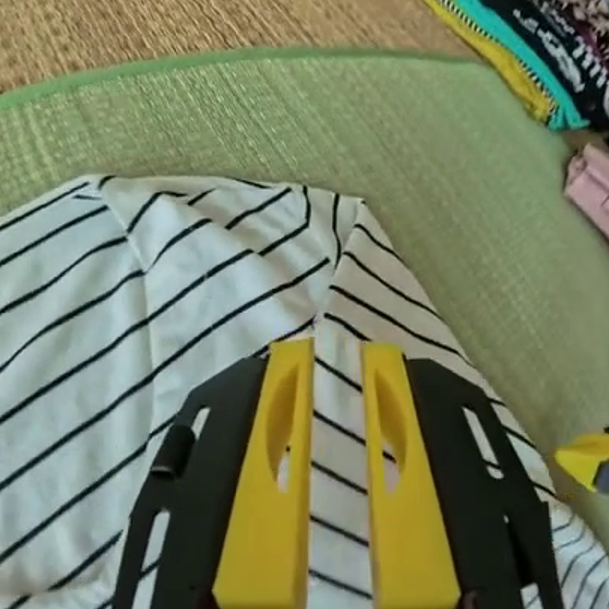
closest between the point at column 481, row 50 and the point at column 256, row 302	The point at column 256, row 302.
sensor-to-point at column 460, row 591 distance	0.055 metres.
distance the point at column 227, row 45 to the point at column 181, row 388	0.268 metres.
the point at column 167, row 223 z-depth	0.196 metres.
front-most of the point at column 181, row 388, the point at column 227, row 45	The point at column 181, row 388.
camera-to-point at column 0, row 266 distance	0.166 metres.
